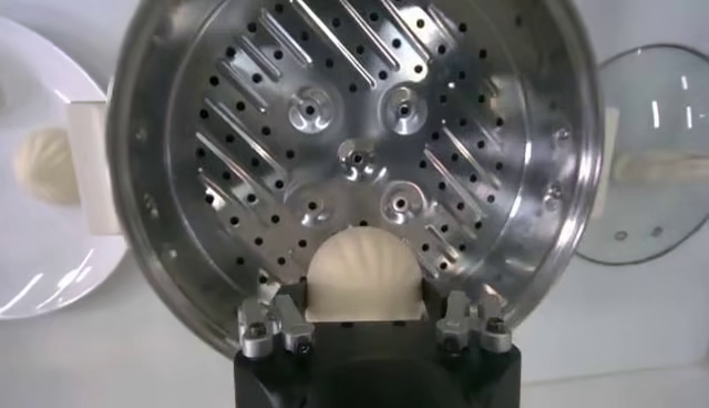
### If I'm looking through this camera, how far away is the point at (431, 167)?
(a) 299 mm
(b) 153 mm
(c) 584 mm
(a) 299 mm

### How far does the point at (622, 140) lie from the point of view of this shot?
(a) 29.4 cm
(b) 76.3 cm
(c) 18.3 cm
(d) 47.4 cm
(d) 47.4 cm

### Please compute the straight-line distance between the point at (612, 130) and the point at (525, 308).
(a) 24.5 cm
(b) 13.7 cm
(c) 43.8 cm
(b) 13.7 cm

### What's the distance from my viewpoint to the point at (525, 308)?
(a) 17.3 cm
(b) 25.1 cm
(b) 25.1 cm

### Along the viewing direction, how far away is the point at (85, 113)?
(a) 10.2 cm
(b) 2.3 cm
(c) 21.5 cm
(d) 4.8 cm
(c) 21.5 cm

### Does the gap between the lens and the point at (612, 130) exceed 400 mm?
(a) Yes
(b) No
(b) No

